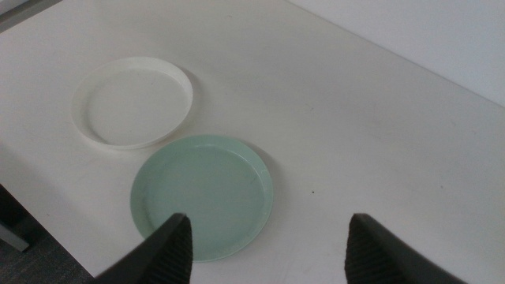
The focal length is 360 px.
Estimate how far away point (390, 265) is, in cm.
8.6
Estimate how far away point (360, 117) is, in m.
0.57
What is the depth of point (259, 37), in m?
0.68
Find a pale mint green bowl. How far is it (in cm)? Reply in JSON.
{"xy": [203, 178], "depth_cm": 49.6}
